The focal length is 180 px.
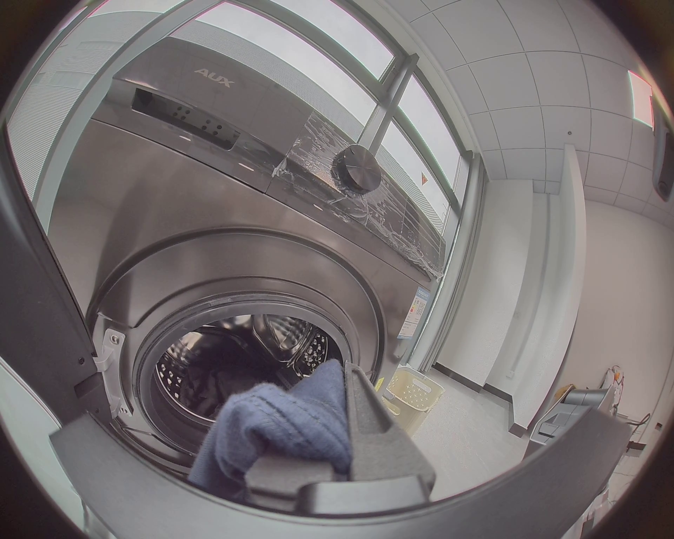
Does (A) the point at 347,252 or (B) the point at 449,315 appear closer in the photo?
(A) the point at 347,252

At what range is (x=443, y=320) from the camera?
1.771m

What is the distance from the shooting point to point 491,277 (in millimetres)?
1831

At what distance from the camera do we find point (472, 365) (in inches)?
66.83

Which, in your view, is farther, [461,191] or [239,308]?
[461,191]

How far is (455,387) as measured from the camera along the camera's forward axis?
157.2 cm

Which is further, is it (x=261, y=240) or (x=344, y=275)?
(x=344, y=275)

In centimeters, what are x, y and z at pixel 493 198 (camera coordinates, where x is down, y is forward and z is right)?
(-101.4, 199.9, 226.9)

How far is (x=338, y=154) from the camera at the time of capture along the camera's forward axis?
0.187 m

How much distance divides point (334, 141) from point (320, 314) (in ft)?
0.696

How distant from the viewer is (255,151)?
0.462 feet

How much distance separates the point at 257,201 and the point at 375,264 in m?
0.174

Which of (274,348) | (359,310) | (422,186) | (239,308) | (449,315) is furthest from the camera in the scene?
(449,315)

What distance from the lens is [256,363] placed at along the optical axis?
423mm

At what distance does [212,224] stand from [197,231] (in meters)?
0.015

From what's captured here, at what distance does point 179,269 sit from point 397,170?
1.547 meters

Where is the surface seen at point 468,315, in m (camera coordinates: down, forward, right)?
(0.591, 1.912, 1.637)

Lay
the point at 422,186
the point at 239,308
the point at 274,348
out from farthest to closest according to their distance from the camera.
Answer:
the point at 422,186 → the point at 274,348 → the point at 239,308

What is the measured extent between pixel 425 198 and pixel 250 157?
1.872 meters

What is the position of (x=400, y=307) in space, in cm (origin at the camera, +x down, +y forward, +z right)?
(7.3, 32.0, 11.9)

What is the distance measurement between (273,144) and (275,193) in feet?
0.154

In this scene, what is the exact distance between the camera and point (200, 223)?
13.6cm

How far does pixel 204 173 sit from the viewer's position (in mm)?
126
